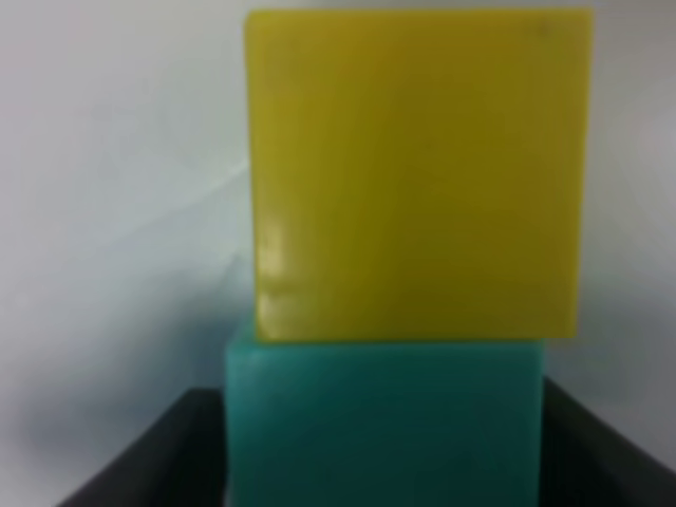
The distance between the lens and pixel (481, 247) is 9.1 centimeters.
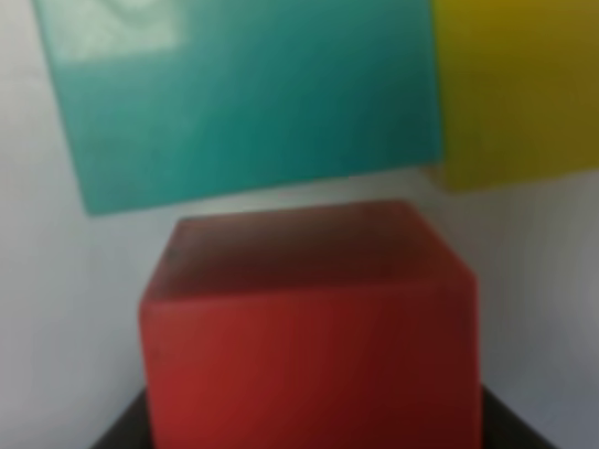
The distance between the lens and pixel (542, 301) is 11.2 centimeters.
